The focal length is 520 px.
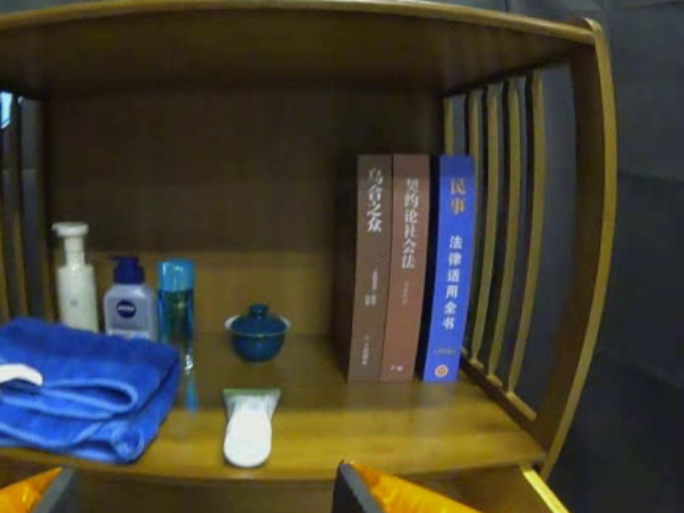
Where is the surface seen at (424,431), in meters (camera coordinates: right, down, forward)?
(0.075, 0.164, 0.408)

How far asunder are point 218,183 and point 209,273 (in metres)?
0.127

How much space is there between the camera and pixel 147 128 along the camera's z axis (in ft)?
1.903

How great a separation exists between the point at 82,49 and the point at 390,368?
447mm

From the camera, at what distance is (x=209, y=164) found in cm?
59.8

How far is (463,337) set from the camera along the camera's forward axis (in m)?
0.553

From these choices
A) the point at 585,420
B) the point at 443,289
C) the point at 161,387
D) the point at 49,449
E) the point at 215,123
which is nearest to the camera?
the point at 49,449

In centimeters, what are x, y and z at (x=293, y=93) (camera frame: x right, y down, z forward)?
(-5.1, -22.6, 59.9)

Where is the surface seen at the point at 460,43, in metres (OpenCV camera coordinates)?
(0.108, -0.198, 0.390)

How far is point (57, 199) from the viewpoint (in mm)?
576

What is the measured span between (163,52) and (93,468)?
0.398 metres

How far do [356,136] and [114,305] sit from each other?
1.189 ft

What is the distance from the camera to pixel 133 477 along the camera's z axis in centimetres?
31.6

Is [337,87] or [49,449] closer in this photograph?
[49,449]

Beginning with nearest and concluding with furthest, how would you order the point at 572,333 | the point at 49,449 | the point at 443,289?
the point at 49,449
the point at 572,333
the point at 443,289

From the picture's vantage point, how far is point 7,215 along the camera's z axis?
18.88 inches

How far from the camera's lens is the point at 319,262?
2.078 ft

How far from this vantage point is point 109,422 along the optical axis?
32.1 cm

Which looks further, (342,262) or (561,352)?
(342,262)

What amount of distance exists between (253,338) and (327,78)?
339 mm

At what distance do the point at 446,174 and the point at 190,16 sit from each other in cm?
27.4

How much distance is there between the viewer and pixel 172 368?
1.449 feet
